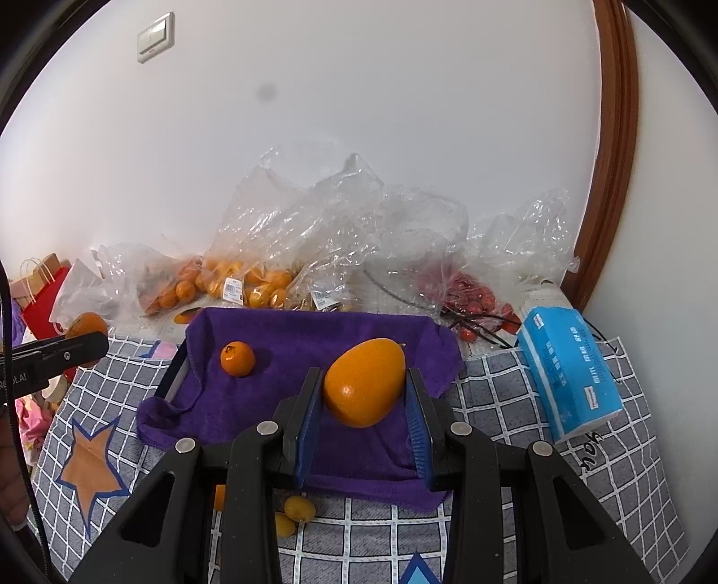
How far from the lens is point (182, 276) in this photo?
1.410ft

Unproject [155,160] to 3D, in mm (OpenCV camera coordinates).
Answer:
(-390, -272, 351)

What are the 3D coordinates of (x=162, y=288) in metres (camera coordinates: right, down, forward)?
(-0.336, -0.029, 0.371)

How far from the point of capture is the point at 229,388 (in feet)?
0.971

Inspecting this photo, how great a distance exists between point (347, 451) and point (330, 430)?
29 mm

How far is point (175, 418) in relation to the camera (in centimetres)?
25.5

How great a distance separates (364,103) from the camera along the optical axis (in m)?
0.318

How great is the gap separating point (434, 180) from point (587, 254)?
340 mm

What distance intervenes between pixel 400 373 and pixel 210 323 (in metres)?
0.339

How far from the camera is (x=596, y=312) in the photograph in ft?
1.366

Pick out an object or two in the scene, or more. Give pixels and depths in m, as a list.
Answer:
- purple towel [314, 342]: 0.348 m
- grey checked cloth [516, 391]: 0.271 m
- blue tissue pack [568, 369]: 0.225 m
- small tangerine [237, 357]: 0.296 m

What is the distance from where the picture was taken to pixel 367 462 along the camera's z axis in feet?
0.764

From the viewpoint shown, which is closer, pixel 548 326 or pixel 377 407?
pixel 377 407

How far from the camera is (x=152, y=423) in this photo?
0.223 meters

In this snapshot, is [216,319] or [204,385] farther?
[216,319]

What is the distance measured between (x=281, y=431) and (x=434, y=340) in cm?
25.9

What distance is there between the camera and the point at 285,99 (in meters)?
0.311

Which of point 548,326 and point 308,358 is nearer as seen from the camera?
point 548,326
